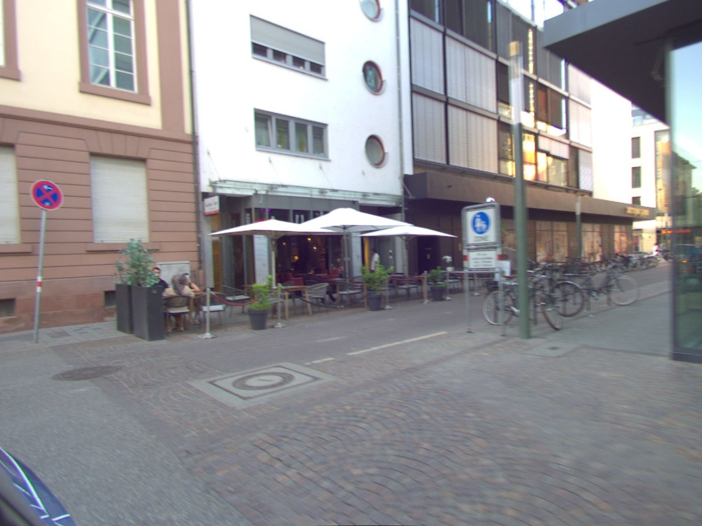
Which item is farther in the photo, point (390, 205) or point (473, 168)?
point (473, 168)

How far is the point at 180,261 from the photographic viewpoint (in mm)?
12376

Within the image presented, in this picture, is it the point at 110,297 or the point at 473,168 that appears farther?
the point at 473,168

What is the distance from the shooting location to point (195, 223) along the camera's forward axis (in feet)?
41.0

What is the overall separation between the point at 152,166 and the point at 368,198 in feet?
25.8

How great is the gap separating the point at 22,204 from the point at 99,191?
5.42 ft

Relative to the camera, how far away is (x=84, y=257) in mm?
10899

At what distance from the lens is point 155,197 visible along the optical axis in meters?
12.0

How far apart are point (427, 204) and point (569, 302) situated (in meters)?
11.0

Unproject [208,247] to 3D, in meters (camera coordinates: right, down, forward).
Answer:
(-4.09, -0.44, 12.88)

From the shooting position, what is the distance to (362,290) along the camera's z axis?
1407 centimetres

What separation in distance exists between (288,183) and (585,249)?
81.2ft

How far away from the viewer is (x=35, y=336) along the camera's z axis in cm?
885

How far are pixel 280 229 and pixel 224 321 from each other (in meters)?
2.65

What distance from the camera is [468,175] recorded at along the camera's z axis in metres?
21.6

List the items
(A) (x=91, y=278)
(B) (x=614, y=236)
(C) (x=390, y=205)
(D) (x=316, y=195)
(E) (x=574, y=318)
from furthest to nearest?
(B) (x=614, y=236)
(C) (x=390, y=205)
(D) (x=316, y=195)
(A) (x=91, y=278)
(E) (x=574, y=318)

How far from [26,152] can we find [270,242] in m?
5.68

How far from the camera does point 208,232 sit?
507 inches

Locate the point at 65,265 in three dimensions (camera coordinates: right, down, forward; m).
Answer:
(-6.70, 0.06, 10.67)

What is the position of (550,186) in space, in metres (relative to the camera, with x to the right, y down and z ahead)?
(12.67, -4.75, 27.13)

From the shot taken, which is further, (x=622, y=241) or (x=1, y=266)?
(x=622, y=241)

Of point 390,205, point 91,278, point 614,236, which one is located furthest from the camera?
point 614,236

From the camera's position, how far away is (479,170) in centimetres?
2177
